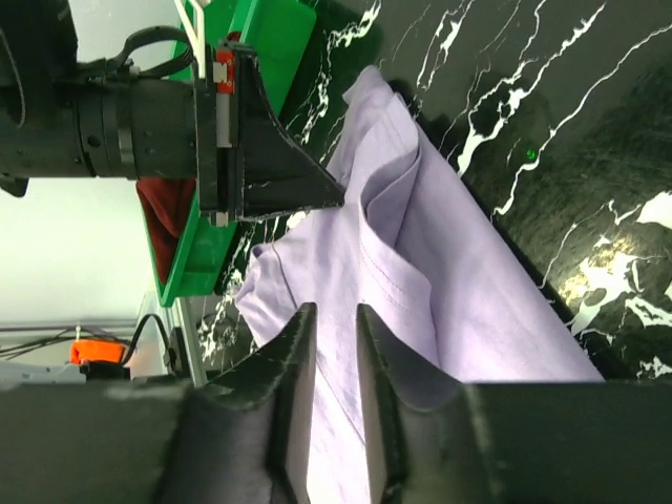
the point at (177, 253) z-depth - 44 cm
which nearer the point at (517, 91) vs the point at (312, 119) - The point at (517, 91)
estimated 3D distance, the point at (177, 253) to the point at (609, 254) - 40 cm
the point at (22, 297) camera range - 75 cm
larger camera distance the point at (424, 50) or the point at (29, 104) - The point at (424, 50)
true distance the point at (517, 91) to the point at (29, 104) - 23 cm
